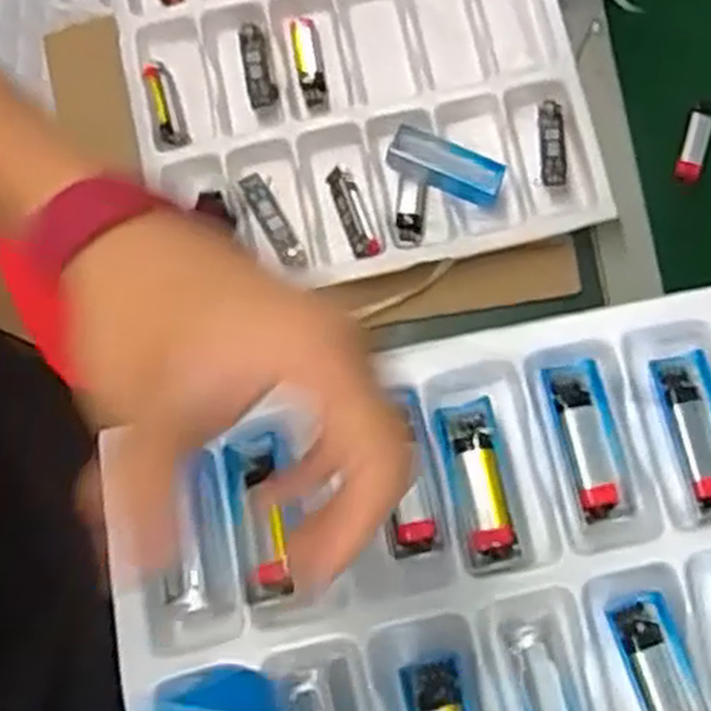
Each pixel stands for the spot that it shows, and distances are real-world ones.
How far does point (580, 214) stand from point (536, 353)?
207 millimetres

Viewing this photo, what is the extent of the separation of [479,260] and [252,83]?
8.03 inches

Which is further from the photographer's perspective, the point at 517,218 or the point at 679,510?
the point at 517,218

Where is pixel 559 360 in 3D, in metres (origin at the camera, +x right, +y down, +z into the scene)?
(0.100, 0.003, 0.413)

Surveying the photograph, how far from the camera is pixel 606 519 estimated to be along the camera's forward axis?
15.43 inches

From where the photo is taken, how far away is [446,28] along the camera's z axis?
0.70 meters

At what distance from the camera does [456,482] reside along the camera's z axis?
0.41 meters

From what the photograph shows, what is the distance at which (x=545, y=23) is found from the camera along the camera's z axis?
642 millimetres

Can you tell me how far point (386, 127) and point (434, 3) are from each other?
0.409 ft

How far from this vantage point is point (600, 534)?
39.0 centimetres

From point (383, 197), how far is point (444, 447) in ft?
0.86

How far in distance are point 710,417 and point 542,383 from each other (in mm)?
83

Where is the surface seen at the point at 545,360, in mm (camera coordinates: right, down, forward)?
(94, 3, 416)

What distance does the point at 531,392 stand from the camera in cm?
41.5

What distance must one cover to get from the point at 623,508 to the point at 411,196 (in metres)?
0.31

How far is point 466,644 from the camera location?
39.3cm

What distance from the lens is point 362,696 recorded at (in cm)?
39.8

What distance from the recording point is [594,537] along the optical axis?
390 millimetres

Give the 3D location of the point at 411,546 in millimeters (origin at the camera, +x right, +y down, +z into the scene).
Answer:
(28, 89, 405)

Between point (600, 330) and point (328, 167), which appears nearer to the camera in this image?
point (600, 330)
